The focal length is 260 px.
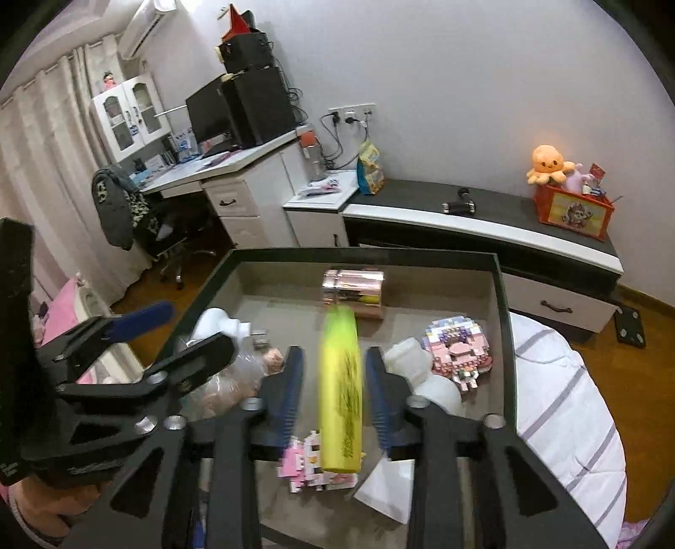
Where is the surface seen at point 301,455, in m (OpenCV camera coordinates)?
(-0.021, 0.107, 0.144)

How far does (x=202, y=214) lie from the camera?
1637mm

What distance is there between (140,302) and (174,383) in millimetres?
2232

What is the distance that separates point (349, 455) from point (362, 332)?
0.477ft

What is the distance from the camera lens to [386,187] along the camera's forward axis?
1120 millimetres

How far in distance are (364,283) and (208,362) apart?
140mm

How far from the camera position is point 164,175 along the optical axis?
154.9 cm

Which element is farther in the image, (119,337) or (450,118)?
(450,118)

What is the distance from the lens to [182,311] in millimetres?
1492

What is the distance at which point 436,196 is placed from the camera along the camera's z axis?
0.97 metres

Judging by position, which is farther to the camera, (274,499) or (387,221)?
(387,221)

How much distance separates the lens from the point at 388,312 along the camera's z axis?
0.794 feet

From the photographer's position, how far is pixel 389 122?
97.4 cm

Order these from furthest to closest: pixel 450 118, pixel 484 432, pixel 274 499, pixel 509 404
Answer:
pixel 450 118, pixel 274 499, pixel 509 404, pixel 484 432

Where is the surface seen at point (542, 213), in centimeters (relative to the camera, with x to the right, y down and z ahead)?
(79.1, -28.8, 71.3)

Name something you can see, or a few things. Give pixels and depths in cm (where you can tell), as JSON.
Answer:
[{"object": "white card", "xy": [388, 485], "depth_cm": 12.0}, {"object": "striped bedspread", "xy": [565, 422]}, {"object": "box", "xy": [362, 252], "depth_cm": 23.5}, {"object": "yellow highlighter", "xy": [341, 392], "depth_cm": 10.2}]

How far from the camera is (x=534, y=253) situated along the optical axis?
68.1 cm

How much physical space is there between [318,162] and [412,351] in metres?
1.25
